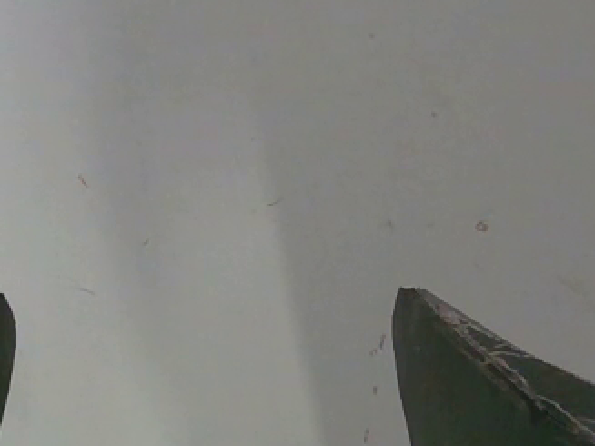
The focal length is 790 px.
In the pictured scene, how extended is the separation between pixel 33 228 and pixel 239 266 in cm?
7.6

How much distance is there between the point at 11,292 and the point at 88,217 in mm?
38

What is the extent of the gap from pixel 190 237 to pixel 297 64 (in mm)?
83

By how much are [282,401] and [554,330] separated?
9.7cm

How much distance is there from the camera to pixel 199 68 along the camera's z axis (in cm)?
30.5

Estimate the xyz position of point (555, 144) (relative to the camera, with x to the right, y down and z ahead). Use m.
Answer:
(0.096, -0.030, 0.306)

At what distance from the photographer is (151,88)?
30.0 cm

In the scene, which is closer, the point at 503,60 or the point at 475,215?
the point at 475,215

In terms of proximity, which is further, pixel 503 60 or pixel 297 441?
pixel 503 60

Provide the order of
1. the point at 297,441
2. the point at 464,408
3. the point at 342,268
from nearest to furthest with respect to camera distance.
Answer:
the point at 464,408, the point at 297,441, the point at 342,268

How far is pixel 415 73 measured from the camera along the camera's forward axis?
313 mm

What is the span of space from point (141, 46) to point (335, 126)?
3.29 inches

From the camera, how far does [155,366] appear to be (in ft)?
0.860

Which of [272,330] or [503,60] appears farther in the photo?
[503,60]

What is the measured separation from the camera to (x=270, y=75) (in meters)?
0.307

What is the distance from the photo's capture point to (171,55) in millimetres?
306

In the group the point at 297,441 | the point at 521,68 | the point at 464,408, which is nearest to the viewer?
the point at 464,408

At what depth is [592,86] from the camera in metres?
0.317

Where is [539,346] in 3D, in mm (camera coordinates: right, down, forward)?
(81, 42, 278)

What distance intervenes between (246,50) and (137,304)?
4.37 inches

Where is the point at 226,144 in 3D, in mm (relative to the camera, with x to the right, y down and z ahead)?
(-27, -29, 294)

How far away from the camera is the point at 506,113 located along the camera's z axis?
30.9cm

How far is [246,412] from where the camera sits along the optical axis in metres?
0.260
